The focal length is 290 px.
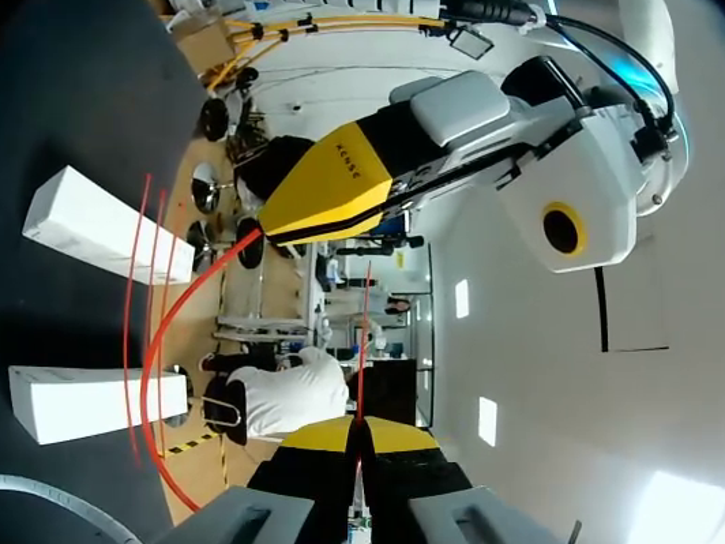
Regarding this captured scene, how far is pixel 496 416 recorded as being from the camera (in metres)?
2.86

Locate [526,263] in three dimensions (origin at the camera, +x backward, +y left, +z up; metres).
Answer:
(-2.520, -1.624, 0.107)

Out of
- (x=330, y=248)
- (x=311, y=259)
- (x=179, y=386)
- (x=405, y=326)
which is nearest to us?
(x=179, y=386)

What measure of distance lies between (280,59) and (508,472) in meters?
4.53

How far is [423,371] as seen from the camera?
19.165ft

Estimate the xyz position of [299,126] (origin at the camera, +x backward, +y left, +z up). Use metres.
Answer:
(-2.784, 0.676, 1.591)

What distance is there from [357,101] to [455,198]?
250.4cm

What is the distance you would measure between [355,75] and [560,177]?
8.757 ft

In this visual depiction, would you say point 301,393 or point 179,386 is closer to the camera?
point 179,386

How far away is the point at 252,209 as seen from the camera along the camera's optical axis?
1.63m

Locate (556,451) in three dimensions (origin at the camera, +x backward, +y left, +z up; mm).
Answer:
(-1563, -1571, -1395)

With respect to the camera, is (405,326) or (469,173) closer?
(469,173)

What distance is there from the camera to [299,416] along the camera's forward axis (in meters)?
1.28

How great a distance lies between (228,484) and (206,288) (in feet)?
5.18

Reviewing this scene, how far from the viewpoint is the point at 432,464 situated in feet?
0.21

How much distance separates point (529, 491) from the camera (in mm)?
1728

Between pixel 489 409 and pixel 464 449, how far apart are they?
1203 millimetres

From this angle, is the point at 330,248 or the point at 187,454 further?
the point at 330,248

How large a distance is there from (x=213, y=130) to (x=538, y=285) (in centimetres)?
281.0

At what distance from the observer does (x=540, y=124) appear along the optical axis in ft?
0.29

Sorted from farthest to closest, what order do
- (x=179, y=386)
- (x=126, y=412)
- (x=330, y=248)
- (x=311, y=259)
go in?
1. (x=330, y=248)
2. (x=311, y=259)
3. (x=179, y=386)
4. (x=126, y=412)

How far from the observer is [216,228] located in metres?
1.94

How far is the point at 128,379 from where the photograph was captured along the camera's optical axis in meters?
0.25
